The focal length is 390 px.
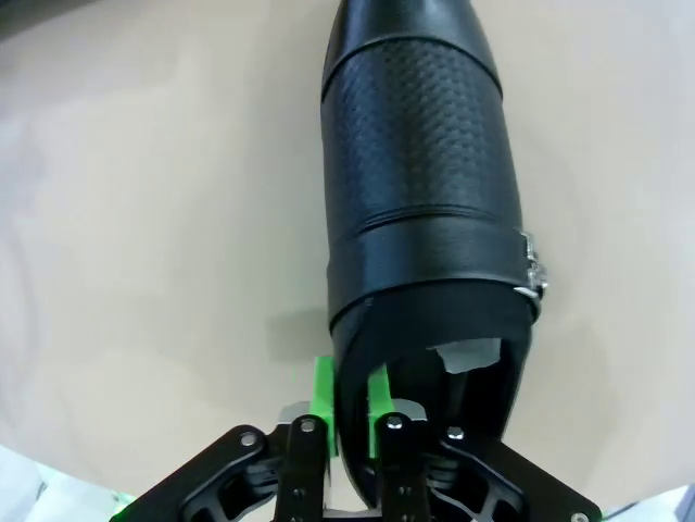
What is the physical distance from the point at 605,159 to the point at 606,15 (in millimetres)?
93

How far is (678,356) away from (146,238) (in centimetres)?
37.5

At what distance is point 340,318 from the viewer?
4.94 inches

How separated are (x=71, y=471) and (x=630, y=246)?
48.7 centimetres

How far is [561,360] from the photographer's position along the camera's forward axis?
0.218 m

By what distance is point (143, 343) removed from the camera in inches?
9.05

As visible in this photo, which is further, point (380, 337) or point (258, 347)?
point (258, 347)

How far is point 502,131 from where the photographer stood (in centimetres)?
13.2

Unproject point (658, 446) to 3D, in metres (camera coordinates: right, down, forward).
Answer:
(0.264, 0.151, 0.233)

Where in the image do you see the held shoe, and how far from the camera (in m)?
(418, 196), 0.117 m

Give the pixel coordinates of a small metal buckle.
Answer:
[529, 268]

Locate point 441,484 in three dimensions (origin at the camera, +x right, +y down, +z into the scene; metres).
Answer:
(0.026, 0.061, 0.097)

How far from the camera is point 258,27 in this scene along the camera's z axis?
18.2cm

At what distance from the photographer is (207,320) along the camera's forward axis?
223 mm

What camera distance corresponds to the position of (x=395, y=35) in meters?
0.127

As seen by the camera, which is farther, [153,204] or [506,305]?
[153,204]

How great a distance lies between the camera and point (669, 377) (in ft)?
0.716

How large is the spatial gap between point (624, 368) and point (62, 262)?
1.287ft

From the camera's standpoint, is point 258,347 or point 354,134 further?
point 258,347
